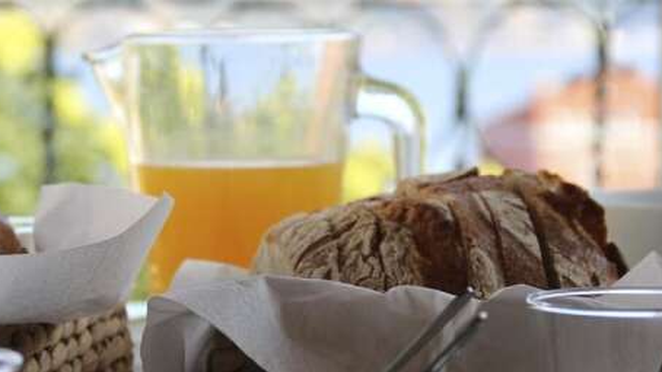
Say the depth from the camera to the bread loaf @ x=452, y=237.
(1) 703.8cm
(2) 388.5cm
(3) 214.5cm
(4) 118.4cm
(4) 118.4cm
